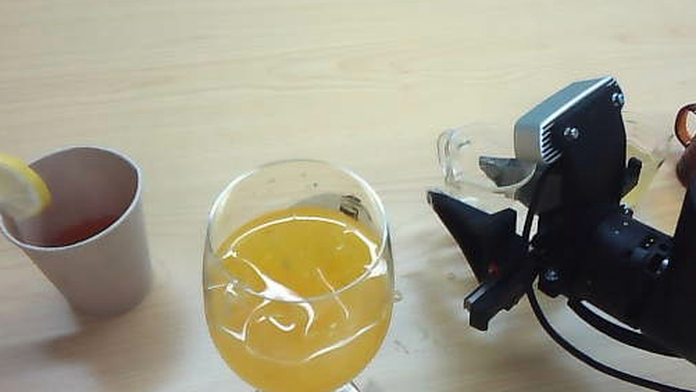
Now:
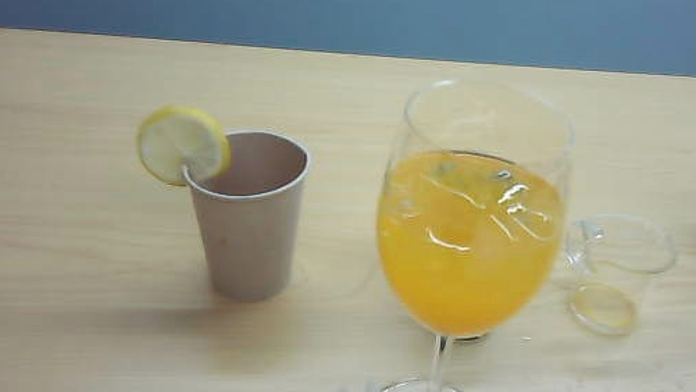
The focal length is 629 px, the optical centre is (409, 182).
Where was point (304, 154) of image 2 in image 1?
[137, 169]
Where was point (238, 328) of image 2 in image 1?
[109, 348]
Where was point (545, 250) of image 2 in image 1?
[377, 322]
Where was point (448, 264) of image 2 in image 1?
[281, 365]
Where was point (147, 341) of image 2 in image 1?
[16, 383]
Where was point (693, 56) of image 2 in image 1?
out of view
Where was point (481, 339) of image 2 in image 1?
hidden
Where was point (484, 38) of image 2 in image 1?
out of view
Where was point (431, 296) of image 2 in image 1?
[273, 385]
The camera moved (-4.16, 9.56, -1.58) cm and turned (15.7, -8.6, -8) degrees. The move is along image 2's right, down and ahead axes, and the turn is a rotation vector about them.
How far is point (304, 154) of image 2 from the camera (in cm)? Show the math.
In image 1: (137, 169)
Lens distortion: small
Corrected for the turn = (137, 169) rotated by (-15.7, 8.6, 8) degrees = (231, 310)
Shift in y = 310 - 154 = 156 px
Pixels from centre = 310 - 182 = 128 px
Depth = (focal length * move down - pixels from centre * move ahead) / shift = (629 * 9.56 - 128 * (-1.58)) / 156 = (6013.24 - (-202.24)) / 156 = 6215.48 / 156 = 39.8 cm
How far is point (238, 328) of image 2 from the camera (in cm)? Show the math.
In image 1: (109, 348)
Lens distortion: small
Corrected for the turn = (109, 348) rotated by (-15.7, 8.6, 8) degrees = (161, 492)
Shift in y = 492 - 328 = 164 px
Pixels from centre = 492 - 182 = 310 px
Depth = (focal length * move down - pixels from centre * move ahead) / shift = (629 * 9.56 - 310 * (-1.58)) / 164 = (6013.24 - (-489.8)) / 164 = 6503.04 / 164 = 39.7 cm
